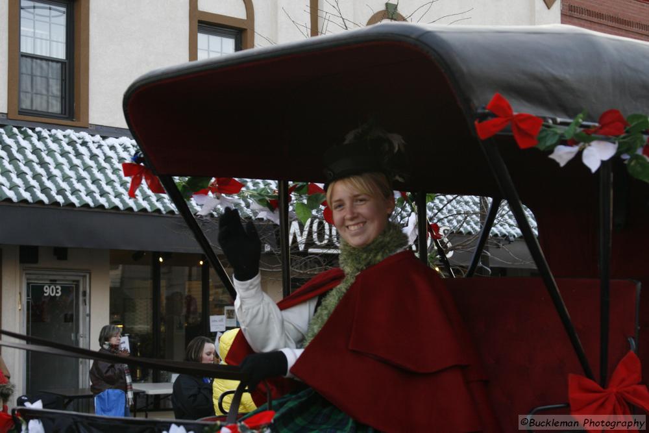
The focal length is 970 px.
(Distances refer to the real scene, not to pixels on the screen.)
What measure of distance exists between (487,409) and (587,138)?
1218mm

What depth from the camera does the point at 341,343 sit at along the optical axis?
364 cm

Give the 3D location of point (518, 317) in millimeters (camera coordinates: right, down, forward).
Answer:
(773, 400, 3848)

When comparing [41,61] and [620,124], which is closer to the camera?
[620,124]

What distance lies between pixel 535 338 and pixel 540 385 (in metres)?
0.18

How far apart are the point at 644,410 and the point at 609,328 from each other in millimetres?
312

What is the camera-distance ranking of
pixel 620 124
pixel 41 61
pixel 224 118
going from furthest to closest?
pixel 41 61, pixel 224 118, pixel 620 124

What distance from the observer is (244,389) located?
11.7 feet

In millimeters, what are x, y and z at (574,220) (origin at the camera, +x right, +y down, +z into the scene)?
(1175, 18, 4547)

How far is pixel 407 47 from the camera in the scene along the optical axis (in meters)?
3.05

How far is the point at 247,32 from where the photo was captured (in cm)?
1598

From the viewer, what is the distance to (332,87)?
431 centimetres

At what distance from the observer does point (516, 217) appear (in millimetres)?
3078

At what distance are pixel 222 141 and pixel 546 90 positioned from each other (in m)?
1.87

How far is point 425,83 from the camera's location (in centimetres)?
418

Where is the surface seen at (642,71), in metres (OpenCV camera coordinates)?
(1.09, -0.50, 3.31)

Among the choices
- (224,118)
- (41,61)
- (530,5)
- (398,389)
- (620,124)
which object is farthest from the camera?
(530,5)

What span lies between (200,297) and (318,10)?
525 cm

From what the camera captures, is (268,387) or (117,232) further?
(117,232)

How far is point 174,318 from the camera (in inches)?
637

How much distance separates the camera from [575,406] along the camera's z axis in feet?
10.7

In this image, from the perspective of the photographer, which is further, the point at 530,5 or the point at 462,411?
the point at 530,5

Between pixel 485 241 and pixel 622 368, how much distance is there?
2.02 metres
